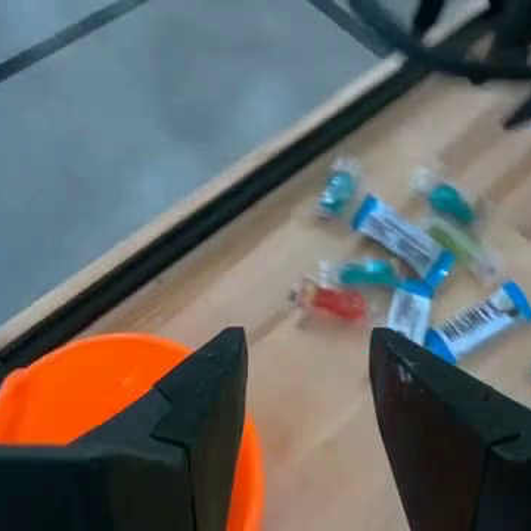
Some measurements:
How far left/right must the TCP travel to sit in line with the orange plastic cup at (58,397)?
Close to 5.1 inches to the left.

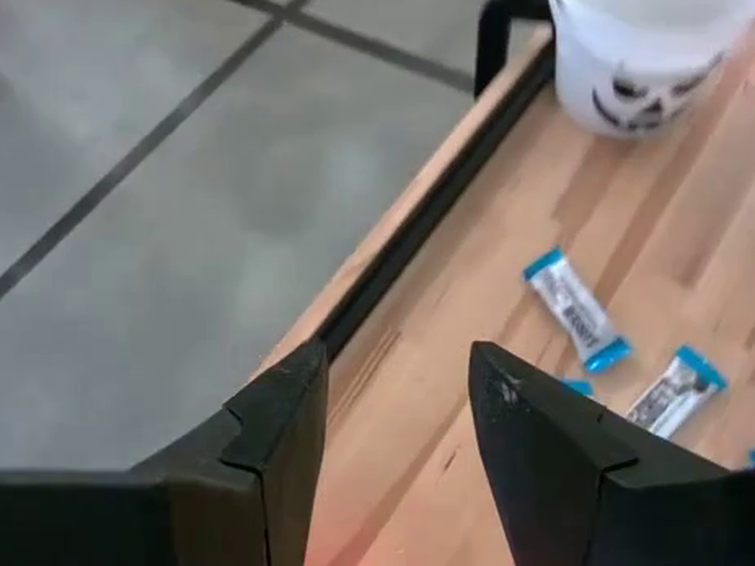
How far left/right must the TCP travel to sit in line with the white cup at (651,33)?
Close to 7.2 inches to the right.

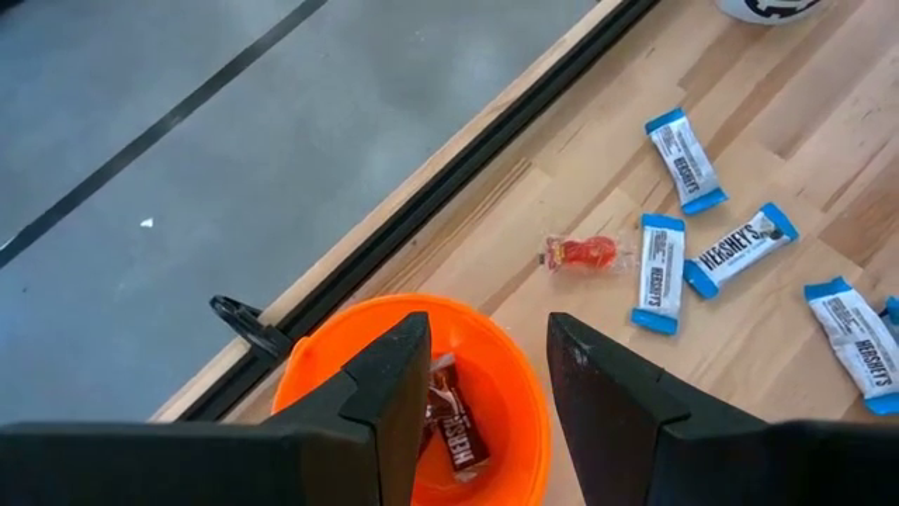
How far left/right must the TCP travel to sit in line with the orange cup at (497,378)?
Close to 0.6 inches to the right.

